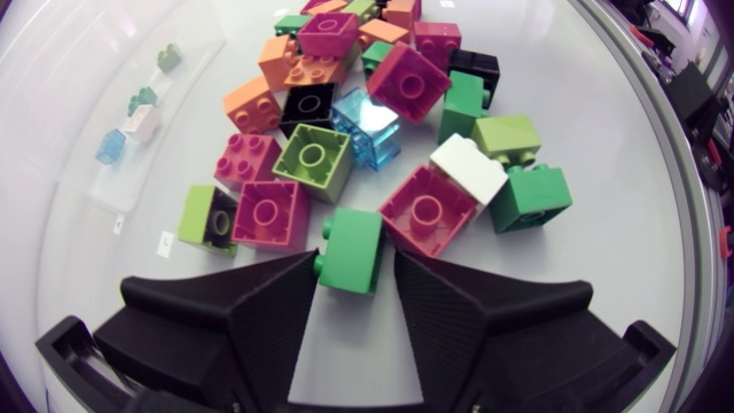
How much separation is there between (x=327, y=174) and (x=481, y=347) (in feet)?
0.32

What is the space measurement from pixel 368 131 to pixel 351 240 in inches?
2.01

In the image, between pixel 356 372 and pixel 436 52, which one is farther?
pixel 436 52

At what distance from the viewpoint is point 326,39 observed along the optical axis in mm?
145

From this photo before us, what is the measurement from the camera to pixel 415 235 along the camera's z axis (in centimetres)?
11.3

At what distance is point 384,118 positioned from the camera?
12.0cm

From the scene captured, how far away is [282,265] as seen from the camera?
0.08 metres

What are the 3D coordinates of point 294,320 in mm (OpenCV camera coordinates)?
(-19, 41, 72)

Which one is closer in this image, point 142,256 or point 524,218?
point 524,218

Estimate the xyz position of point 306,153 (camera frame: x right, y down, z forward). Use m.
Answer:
(-0.025, -0.018, 0.132)

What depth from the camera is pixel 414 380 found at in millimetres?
95

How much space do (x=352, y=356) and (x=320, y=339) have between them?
18mm

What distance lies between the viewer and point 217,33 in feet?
0.75

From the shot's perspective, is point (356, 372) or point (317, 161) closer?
point (356, 372)

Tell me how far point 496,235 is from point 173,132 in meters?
0.26

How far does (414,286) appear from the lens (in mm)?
82

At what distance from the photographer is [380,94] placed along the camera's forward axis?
0.412 feet

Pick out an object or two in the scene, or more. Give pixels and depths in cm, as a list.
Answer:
- green brick (349, 248): 9.6 cm
